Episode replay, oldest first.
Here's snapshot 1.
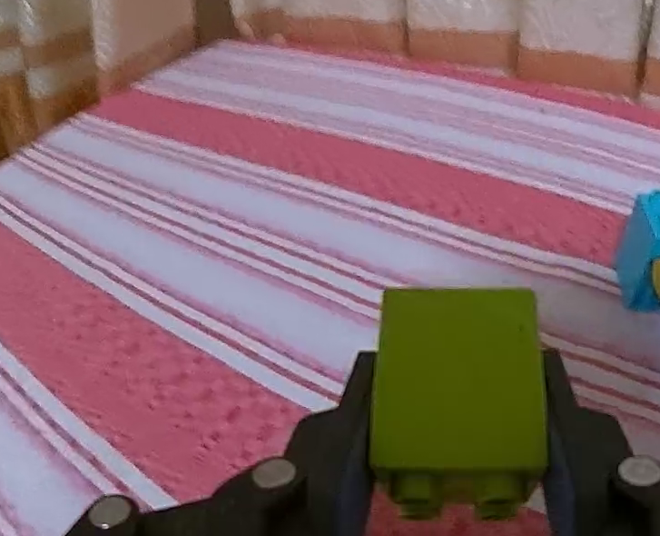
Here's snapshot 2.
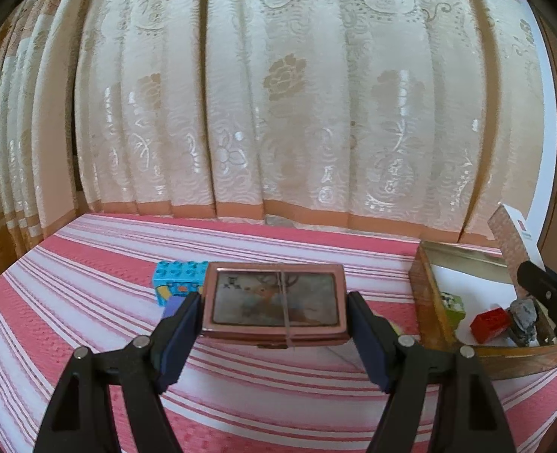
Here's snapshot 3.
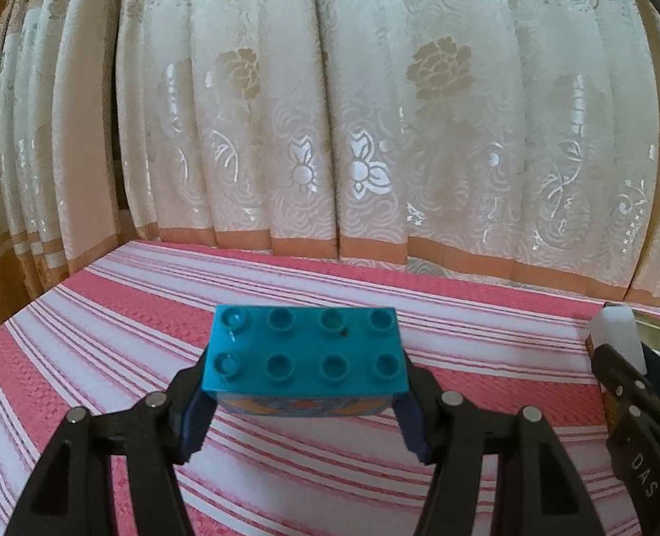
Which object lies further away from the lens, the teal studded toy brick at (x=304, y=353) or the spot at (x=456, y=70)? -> The spot at (x=456, y=70).
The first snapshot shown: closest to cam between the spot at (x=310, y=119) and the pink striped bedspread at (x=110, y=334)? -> The pink striped bedspread at (x=110, y=334).
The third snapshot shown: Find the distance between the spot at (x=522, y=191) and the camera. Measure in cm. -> About 30.1 centimeters.
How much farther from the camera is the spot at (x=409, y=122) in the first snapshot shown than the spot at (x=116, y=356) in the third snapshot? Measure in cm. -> 14.2 centimeters.
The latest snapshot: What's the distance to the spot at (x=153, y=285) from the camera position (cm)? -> About 32.1 centimeters.
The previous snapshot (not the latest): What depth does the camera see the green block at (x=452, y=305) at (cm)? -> About 17.9 centimeters.
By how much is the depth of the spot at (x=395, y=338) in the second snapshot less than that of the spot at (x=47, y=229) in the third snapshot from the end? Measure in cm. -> 21.3 centimeters.
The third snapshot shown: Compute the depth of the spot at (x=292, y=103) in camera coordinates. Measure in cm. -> About 29.6 centimeters.
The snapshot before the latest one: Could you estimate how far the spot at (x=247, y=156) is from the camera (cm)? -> About 36.4 centimeters.
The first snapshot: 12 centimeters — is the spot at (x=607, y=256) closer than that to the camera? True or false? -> False.
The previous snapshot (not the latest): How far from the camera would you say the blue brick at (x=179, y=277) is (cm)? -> About 20.9 centimeters.
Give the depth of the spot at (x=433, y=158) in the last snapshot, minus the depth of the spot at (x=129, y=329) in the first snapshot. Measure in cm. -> 10.4 centimeters.
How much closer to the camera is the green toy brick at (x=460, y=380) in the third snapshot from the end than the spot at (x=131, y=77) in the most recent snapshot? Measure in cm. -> 22.0 centimeters.
